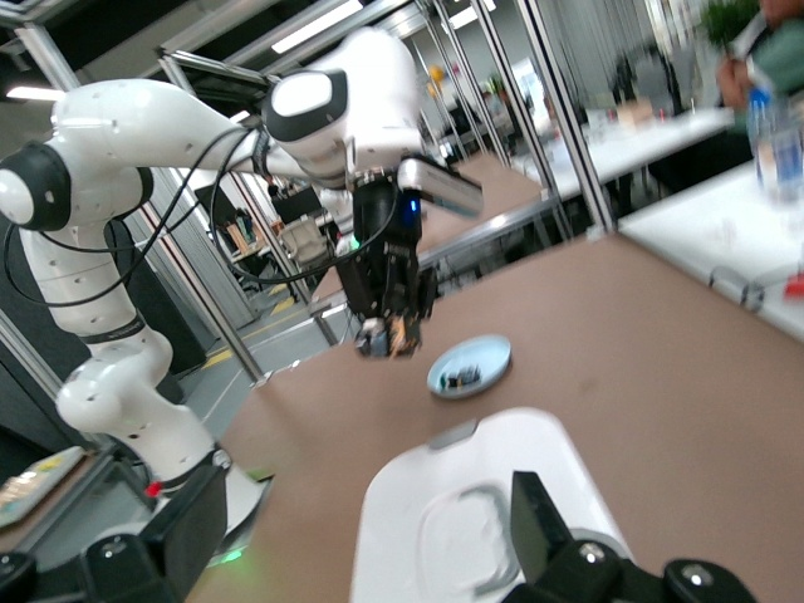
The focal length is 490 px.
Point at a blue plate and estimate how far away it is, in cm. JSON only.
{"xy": [486, 352], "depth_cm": 102.3}
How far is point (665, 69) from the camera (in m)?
2.201
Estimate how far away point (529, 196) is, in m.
2.120
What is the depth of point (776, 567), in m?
0.447
